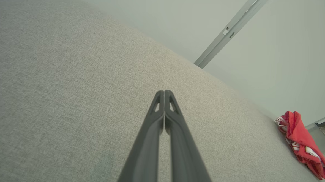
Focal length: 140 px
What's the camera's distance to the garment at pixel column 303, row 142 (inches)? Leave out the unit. 14.8
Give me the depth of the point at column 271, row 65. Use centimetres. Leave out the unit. 67.8
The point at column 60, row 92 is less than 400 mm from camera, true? yes
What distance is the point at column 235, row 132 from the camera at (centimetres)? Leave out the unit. 30.0
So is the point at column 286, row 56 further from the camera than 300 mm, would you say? yes
